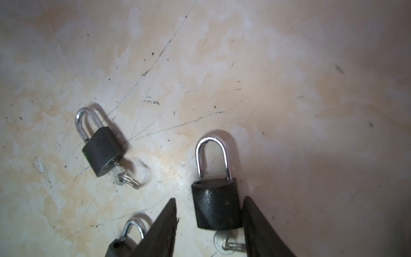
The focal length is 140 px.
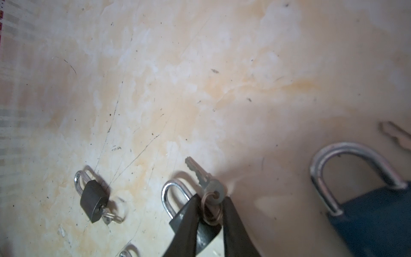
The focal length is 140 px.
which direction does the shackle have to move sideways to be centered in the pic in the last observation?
left

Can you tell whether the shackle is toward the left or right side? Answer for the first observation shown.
left

